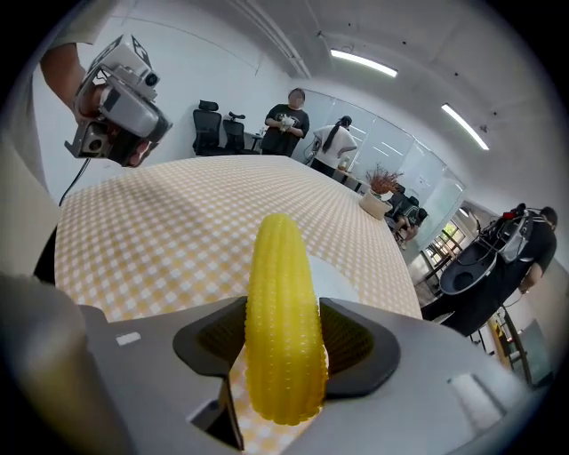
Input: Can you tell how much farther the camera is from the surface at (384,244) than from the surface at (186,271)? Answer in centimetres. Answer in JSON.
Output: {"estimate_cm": 26.1}
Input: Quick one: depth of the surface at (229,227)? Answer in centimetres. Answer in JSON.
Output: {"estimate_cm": 20.9}
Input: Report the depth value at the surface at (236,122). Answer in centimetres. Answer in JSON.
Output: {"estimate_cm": 204.0}
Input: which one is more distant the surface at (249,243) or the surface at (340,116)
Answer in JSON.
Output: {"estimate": "surface at (340,116)"}
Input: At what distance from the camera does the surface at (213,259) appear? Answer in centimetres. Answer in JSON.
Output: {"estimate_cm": 15.7}
